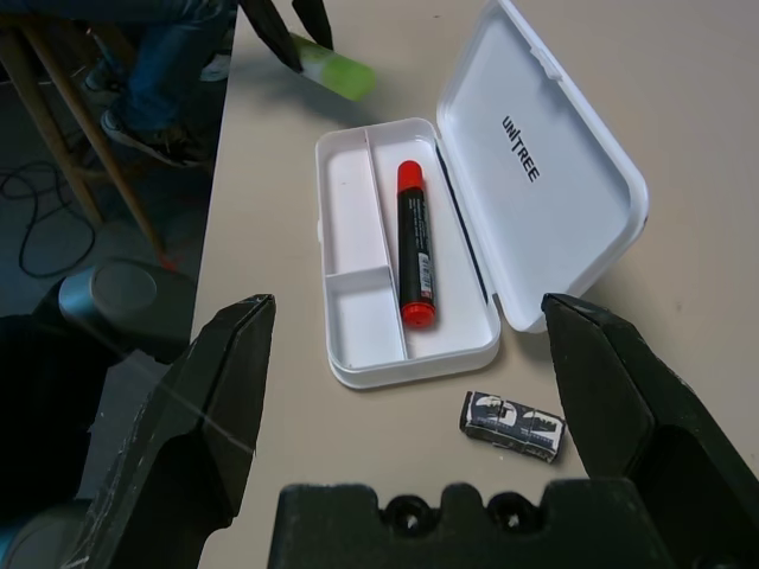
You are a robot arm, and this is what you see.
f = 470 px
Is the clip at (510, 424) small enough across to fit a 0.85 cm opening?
No.
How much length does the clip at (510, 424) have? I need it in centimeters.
Roughly 3.9 cm at its longest.
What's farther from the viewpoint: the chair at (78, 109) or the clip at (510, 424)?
It would be the chair.
